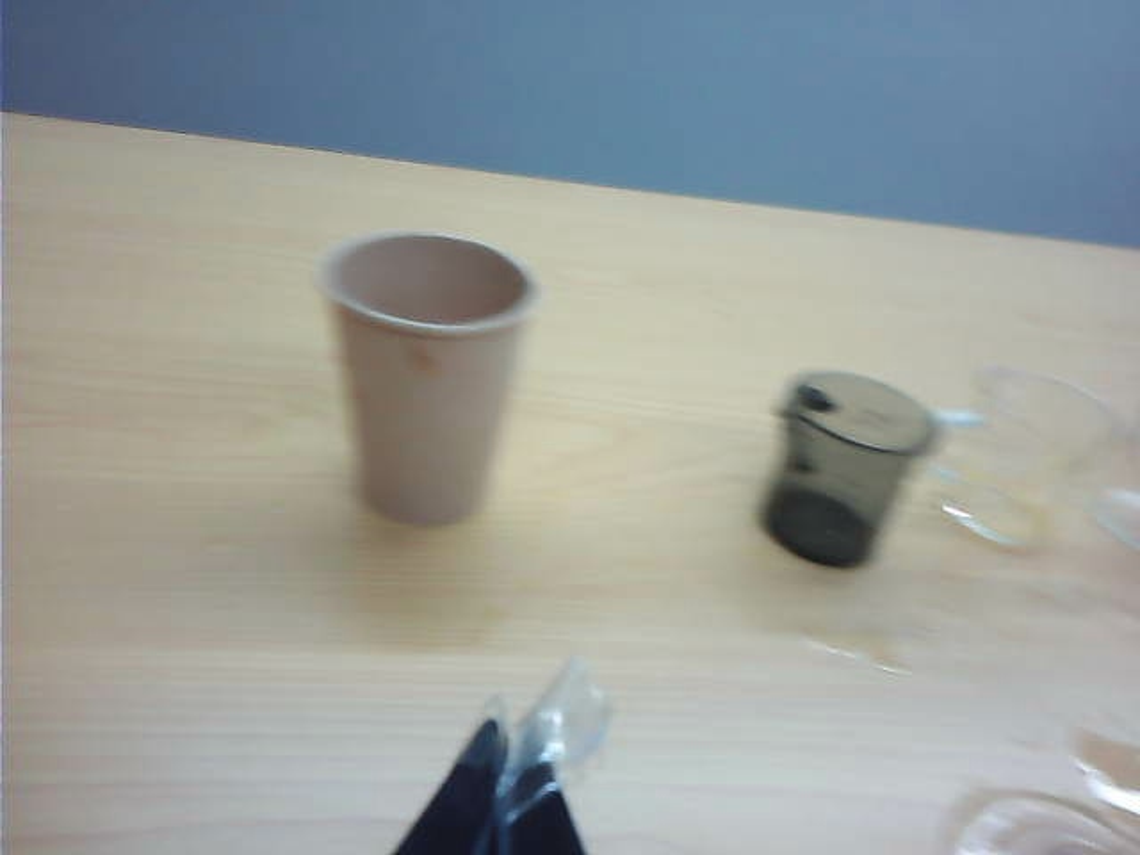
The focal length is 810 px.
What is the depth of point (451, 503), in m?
0.310
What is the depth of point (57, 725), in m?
0.223
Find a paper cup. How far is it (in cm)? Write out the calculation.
Location: (433, 307)
Endpoints: (369, 503), (442, 236)
Size in the image = sqrt((442 - 369)^2 + (503 - 236)^2) = 277 px
True size ≈ 10.6 cm
Depth = focal length * true size / size in the image = 810 * 10.6 / 277 = 31.0 cm
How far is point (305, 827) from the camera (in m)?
0.212
